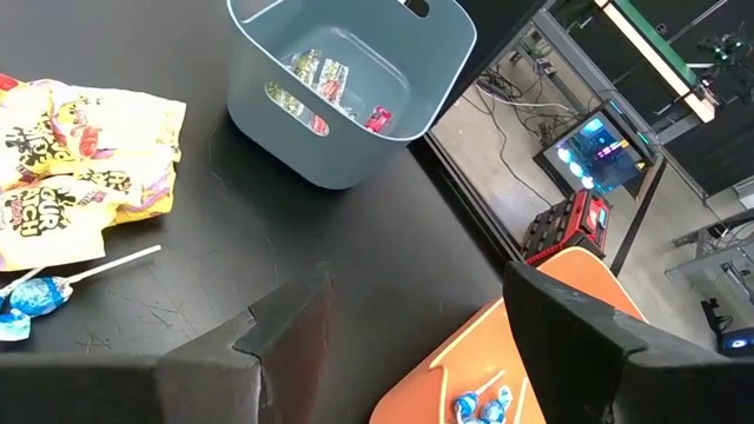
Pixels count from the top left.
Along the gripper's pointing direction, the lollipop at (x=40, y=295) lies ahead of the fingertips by 89 mm.
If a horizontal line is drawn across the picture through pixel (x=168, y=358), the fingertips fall above it.
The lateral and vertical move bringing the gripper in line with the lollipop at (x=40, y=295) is 205 mm left and 63 mm down.
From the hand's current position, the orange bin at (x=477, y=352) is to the right.
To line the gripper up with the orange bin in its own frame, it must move 207 mm down.
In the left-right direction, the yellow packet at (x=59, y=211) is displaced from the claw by 194 mm left.
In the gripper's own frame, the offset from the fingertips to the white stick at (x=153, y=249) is 175 mm left, 64 mm down and 150 mm forward.
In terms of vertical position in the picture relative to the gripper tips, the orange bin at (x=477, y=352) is further down.
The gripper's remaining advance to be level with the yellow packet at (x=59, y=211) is 106 mm.
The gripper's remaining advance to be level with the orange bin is 211 mm.
